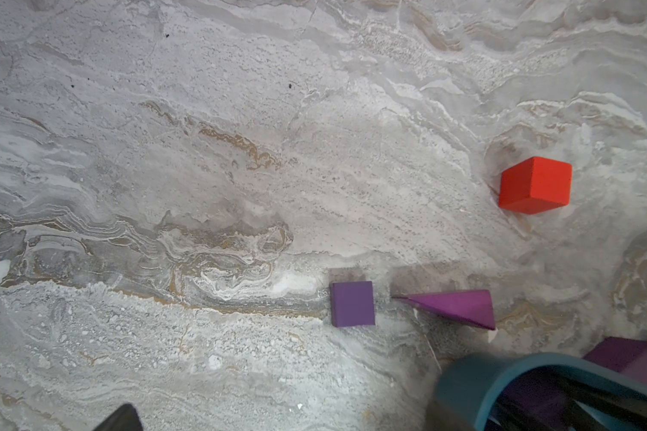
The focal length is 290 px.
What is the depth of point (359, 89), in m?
0.239
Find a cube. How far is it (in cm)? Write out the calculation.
Position in the image: (352, 304)
Edge pixels: (330, 305), (373, 303)
Span in pixels = √((373 − 330)² + (305 − 303)²) = 43 px
True span ≈ 3.1 cm
Distance = focal length × true span / span in pixels = 290 × 3.1 / 43 = 20.9 cm
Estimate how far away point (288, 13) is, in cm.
24.5
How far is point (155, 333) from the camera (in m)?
0.214
